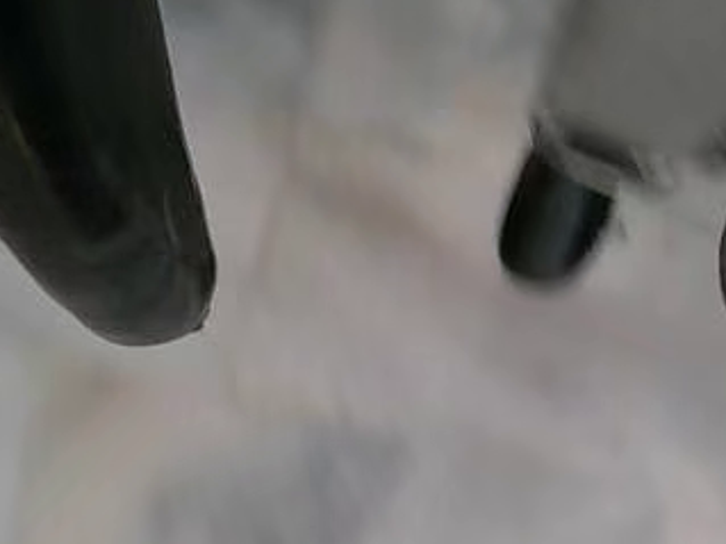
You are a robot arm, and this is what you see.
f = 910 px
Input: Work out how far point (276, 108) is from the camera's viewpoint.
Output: I'd say 66.8 centimeters.
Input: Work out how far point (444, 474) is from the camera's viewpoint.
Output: I'd say 60.6 centimeters.
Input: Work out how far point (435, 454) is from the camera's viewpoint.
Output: I'd say 60.9 centimeters.
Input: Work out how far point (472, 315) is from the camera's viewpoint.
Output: I'd say 62.6 centimeters.
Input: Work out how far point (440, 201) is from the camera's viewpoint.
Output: I'd say 64.5 centimeters.
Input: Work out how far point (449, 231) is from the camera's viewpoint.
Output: I'd say 64.0 centimeters.
